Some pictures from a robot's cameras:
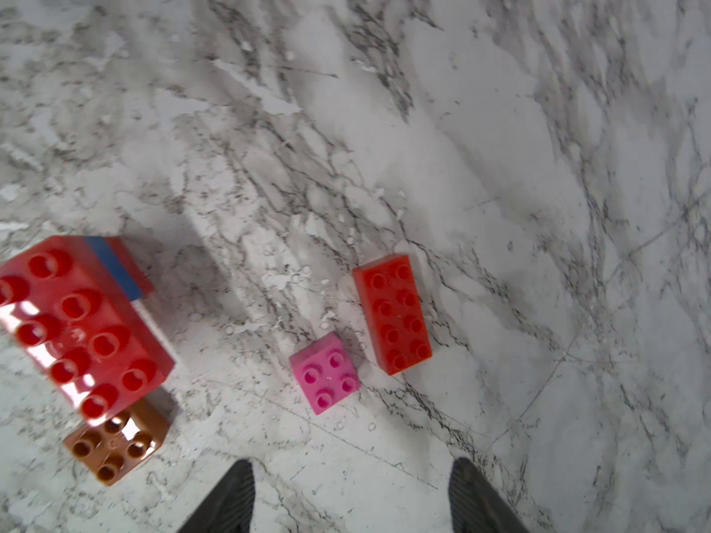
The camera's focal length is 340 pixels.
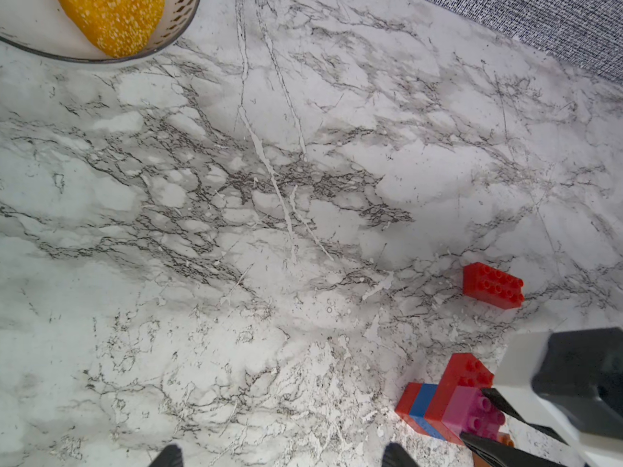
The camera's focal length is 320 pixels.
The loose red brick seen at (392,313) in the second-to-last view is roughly 3.5 cm across.
